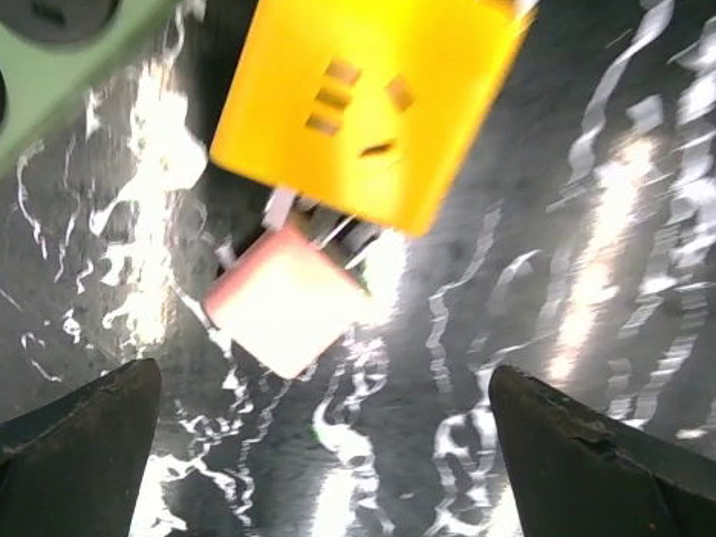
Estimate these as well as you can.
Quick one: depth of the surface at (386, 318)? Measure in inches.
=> Roughly 9.1 inches
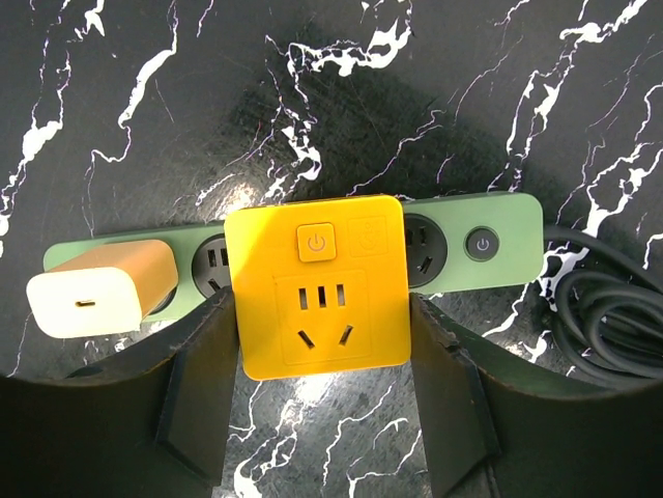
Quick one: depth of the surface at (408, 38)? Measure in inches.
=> Roughly 8.2 inches
